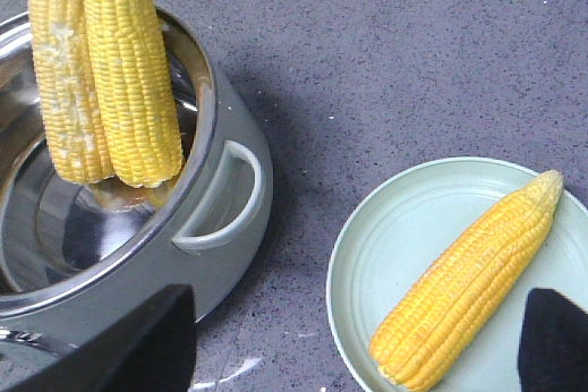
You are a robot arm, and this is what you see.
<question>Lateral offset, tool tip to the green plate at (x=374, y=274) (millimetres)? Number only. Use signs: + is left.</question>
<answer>-12</answer>
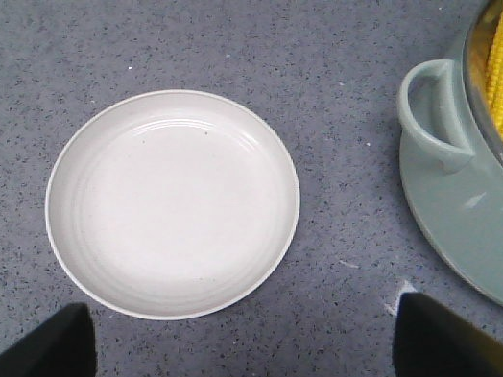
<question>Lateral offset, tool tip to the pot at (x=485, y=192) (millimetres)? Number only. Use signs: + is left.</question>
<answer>-146</answer>
